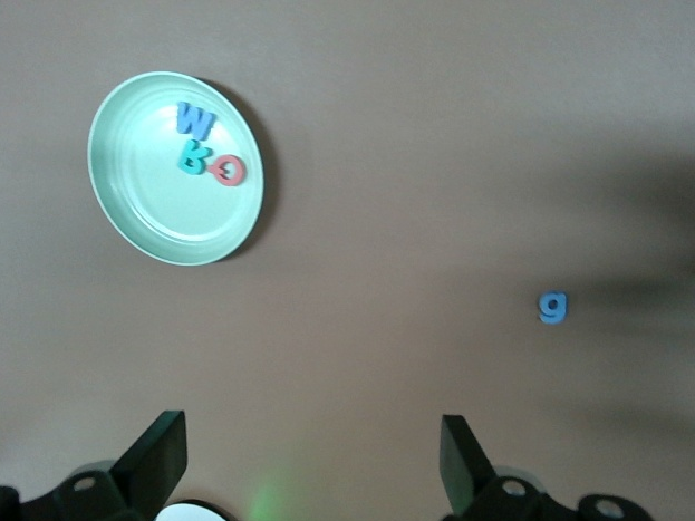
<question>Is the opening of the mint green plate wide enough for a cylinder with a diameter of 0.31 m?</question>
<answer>no</answer>
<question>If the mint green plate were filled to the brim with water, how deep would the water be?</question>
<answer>0.02 m</answer>
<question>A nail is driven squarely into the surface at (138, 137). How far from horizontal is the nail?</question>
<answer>85 deg</answer>
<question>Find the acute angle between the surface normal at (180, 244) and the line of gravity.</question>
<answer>29 deg</answer>
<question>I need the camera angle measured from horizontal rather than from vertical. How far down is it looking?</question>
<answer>70 deg</answer>
